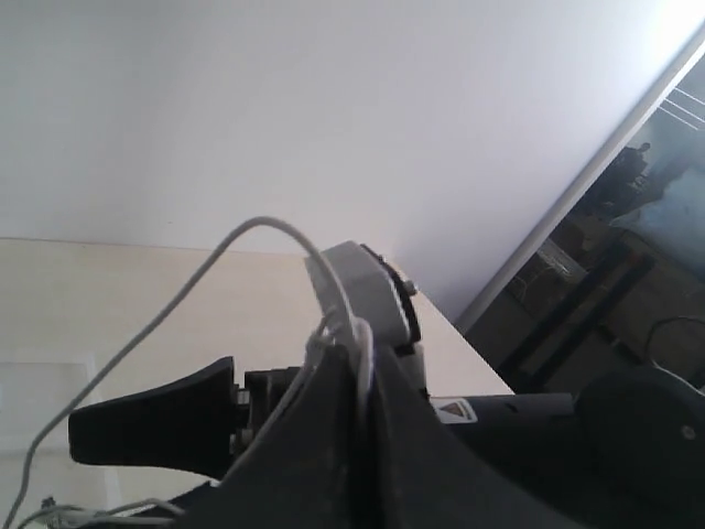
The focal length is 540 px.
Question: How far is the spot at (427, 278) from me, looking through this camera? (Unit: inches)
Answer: 52.2 inches

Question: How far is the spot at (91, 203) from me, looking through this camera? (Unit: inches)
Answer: 25.8 inches

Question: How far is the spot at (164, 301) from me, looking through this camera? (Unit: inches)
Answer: 26.7 inches

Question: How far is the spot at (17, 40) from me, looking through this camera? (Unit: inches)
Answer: 19.4 inches

